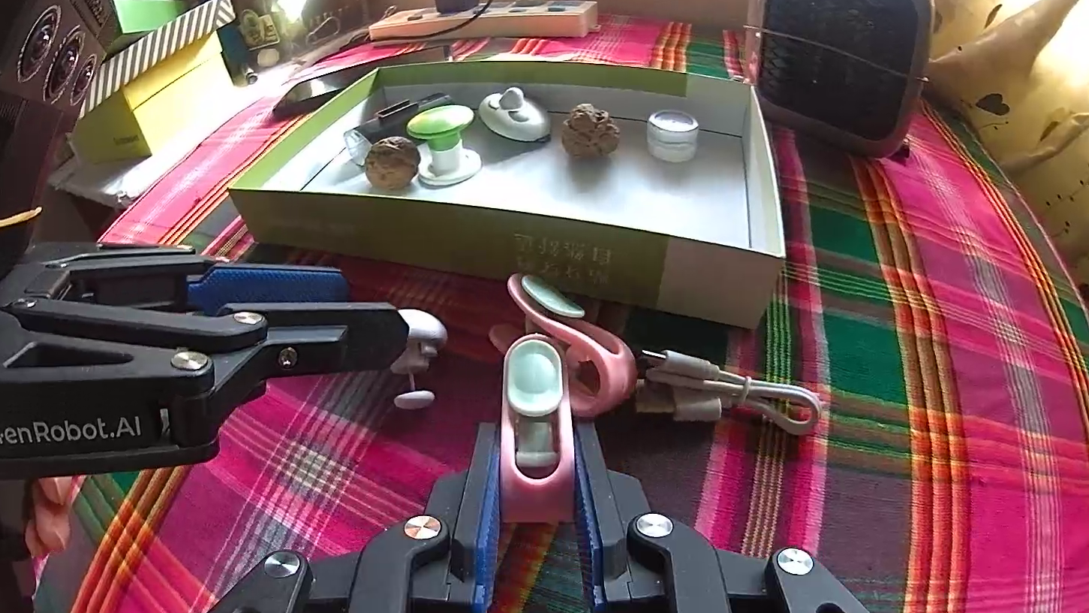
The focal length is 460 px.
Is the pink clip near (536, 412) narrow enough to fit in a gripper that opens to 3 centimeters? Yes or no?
yes
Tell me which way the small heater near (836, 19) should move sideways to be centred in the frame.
left
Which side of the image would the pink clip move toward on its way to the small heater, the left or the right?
right
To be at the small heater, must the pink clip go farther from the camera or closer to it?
farther
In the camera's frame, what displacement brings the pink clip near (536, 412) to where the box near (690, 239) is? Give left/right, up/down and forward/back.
right: 4.6 centimeters, up: 4.7 centimeters, forward: 1.9 centimeters
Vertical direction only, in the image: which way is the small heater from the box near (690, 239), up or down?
up
